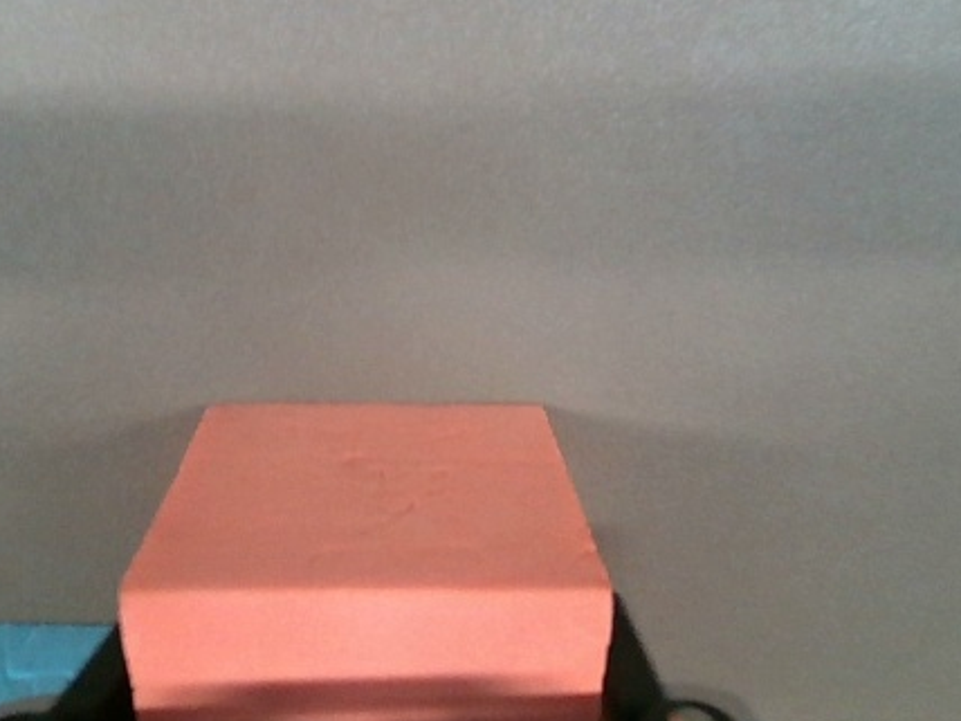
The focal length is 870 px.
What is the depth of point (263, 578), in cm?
10.9
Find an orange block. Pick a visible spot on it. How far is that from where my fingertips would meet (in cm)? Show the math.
Where the fingertips would meet: at (378, 620), depth ≈ 16.4 cm
Orange block: at (369, 591), depth ≈ 10.8 cm
Forward = object depth - fingertip depth = 10.8 - 16.4 = -5.6 cm
Right of the fingertips ≈ 0.3 cm
Down from the fingertips ≈ -2.4 cm
Straight-line distance = √(forward² + right² + down²) = √((-5.6)² + 0.3² + (-2.4)²) = 6.1 cm
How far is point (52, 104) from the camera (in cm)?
14.8
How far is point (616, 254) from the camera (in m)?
0.158
